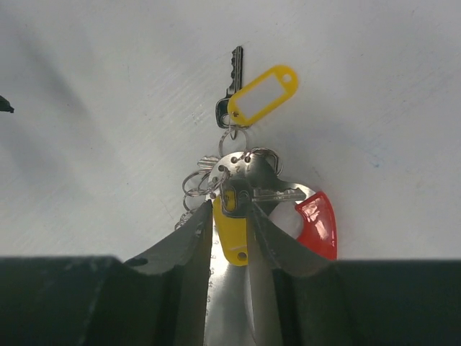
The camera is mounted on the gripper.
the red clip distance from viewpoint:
17.8 cm
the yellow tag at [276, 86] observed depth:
18.1 cm
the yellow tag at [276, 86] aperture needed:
2.2 cm
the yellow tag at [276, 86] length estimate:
4.9 cm
